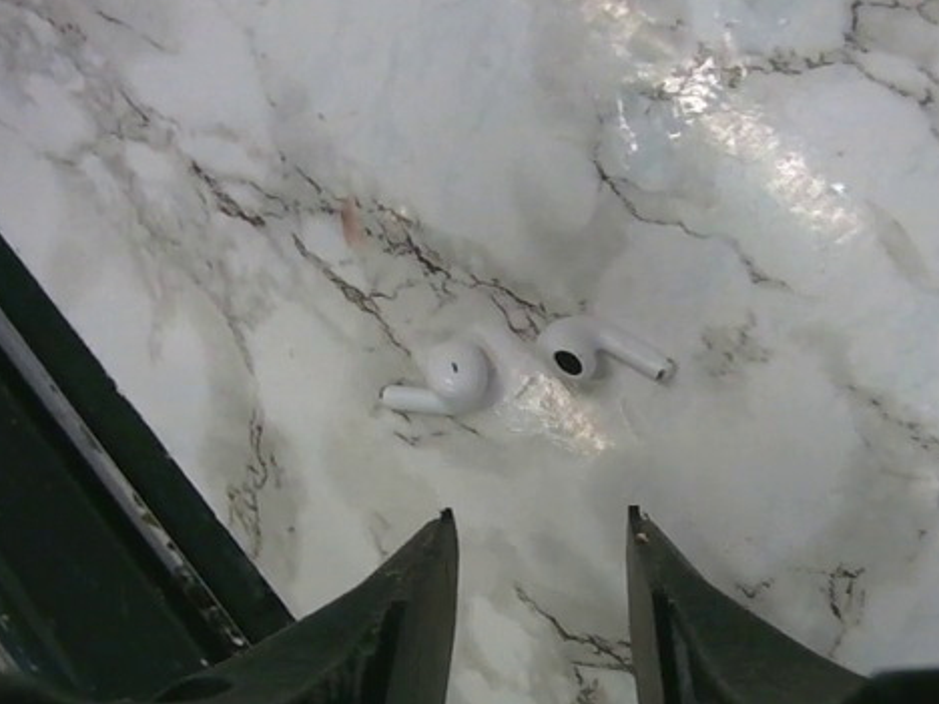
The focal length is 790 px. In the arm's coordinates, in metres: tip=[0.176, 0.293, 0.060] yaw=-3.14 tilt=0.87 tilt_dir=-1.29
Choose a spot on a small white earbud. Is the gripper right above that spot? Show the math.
Small white earbud: pixel (574, 341)
Going straight down, the gripper lands at: (608, 508)
Offset right in the picture ~ -0.004 m
Offset up in the picture ~ 0.040 m
Picture right, in the arm's axes = (cos(yaw), sin(yaw)) = (cos(-3.14), sin(-3.14)) = (-1.000, -0.002)
Picture up, in the arm's axes = (-sin(yaw), cos(yaw)) = (0.002, -1.000)
Move = offset right * picture right + offset up * picture up = -0.004 * (-1.000, -0.002) + 0.040 * (0.002, -1.000) = (0.004, -0.040) m
Target = tip + move = (0.176, 0.293) + (0.004, -0.040) = (0.180, 0.253) m
Length of the move = sqrt(0.004**2 + (-0.040)**2) = 0.040 m
Lined up (within 0.02 m)? 0.040 >= 0.02, so no
